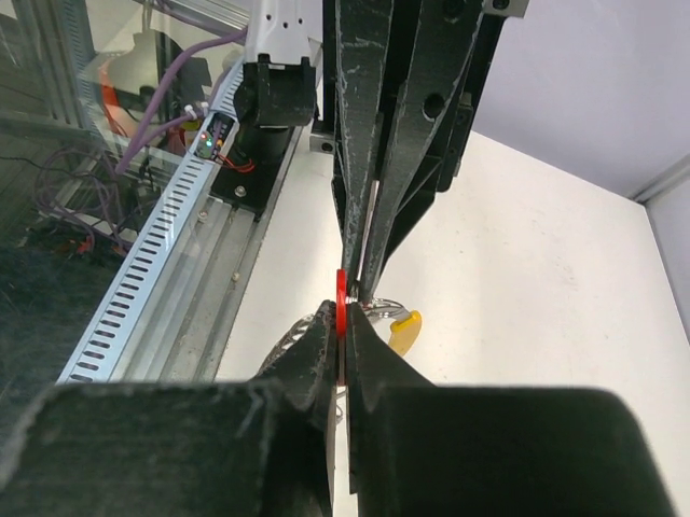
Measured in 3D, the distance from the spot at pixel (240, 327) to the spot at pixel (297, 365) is 370 mm.
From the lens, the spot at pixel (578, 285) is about 662 mm away.
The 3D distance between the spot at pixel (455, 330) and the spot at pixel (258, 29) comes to 413 mm.
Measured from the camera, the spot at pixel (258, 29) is 426 mm away.
